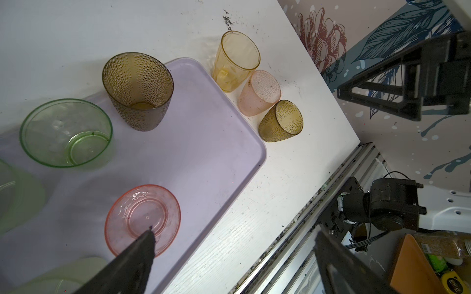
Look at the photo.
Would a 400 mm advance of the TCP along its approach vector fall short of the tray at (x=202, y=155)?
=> Nope
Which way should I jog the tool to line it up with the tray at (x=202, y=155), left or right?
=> left
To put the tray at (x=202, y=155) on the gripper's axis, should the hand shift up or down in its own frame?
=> Down
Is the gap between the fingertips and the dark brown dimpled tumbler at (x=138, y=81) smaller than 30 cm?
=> Yep
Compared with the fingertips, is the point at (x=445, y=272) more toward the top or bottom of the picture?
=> Bottom
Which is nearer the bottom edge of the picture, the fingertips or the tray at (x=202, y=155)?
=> The fingertips
